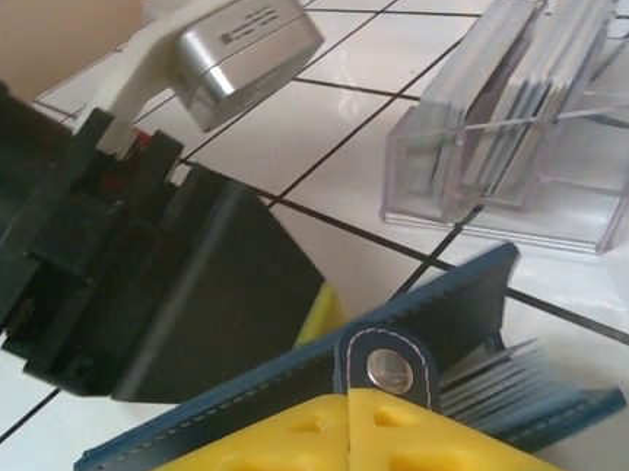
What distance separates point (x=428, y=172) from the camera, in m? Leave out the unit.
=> 0.232
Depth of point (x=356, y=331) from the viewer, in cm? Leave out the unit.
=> 10.2
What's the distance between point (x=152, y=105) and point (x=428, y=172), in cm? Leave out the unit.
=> 29.7
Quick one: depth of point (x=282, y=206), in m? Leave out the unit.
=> 0.293
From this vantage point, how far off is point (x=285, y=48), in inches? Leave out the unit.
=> 6.7
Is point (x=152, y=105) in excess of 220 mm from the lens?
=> Yes
